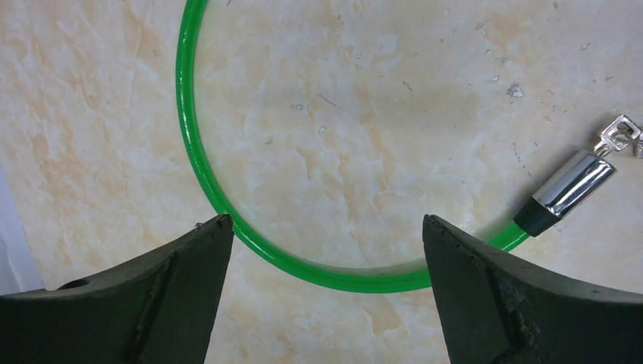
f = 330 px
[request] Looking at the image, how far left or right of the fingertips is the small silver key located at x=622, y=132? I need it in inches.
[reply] Right: 6.7 inches
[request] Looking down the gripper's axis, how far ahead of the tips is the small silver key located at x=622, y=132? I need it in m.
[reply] 0.061 meters
